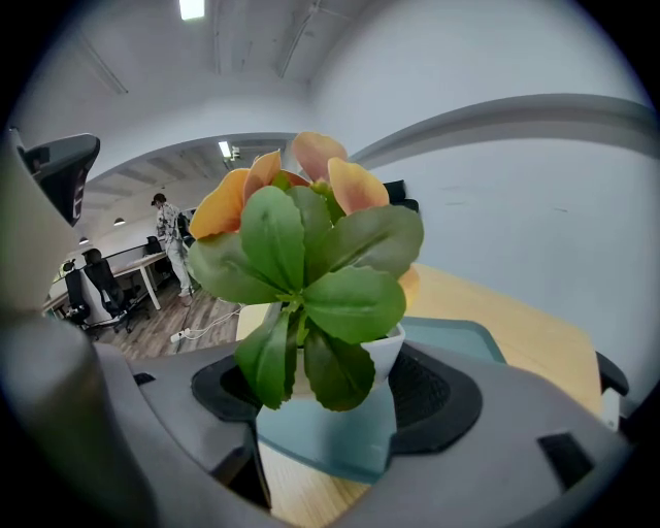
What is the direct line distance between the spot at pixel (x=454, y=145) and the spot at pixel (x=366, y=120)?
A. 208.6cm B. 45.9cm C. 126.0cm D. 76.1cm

D. 76.1cm

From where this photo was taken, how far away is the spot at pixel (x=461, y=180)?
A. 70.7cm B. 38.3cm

A. 70.7cm

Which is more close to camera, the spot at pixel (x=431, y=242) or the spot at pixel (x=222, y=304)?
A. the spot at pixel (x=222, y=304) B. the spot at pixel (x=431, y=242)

B. the spot at pixel (x=431, y=242)

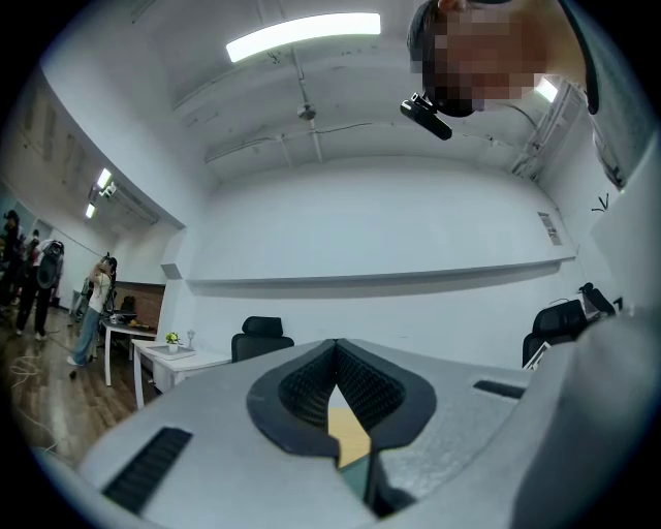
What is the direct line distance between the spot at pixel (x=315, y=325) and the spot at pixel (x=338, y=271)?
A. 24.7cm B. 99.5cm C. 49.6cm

C. 49.6cm

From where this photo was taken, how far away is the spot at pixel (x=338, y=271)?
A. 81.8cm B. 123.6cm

B. 123.6cm

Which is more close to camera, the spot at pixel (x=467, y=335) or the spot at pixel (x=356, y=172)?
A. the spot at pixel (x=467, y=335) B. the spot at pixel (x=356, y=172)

A. the spot at pixel (x=467, y=335)

